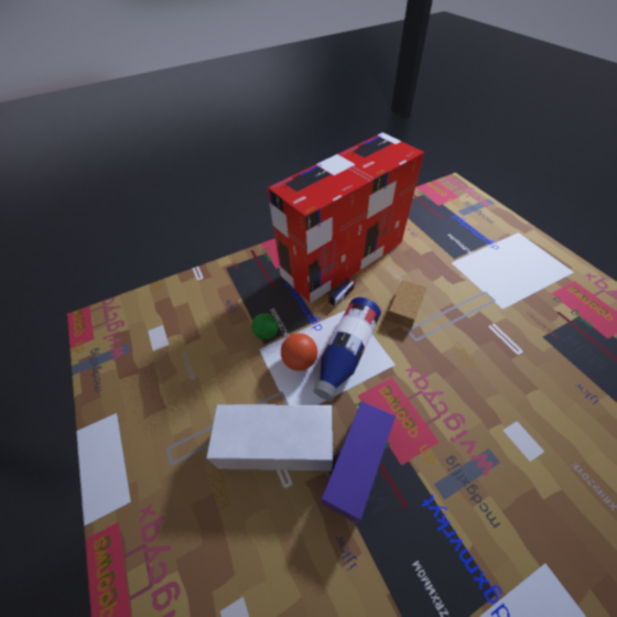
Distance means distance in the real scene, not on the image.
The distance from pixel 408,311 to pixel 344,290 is 113mm.
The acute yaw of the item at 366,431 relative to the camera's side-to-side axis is 64°.
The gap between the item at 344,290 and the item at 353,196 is 9mm.
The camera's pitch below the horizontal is 53°.
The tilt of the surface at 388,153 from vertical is 90°.
